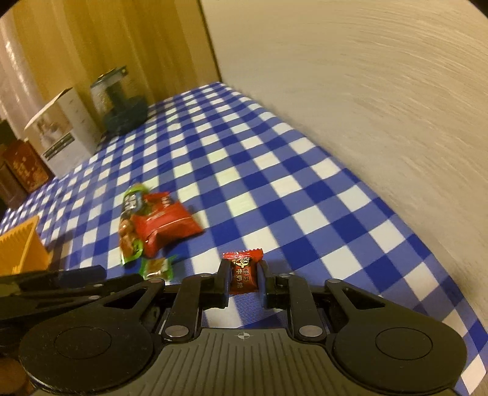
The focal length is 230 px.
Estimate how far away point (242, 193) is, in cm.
26.1
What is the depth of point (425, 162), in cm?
13.8
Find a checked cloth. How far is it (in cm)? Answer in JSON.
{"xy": [274, 171], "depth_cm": 27.4}
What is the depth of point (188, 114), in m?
0.46
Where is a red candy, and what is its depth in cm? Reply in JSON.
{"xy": [243, 273], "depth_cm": 13.5}
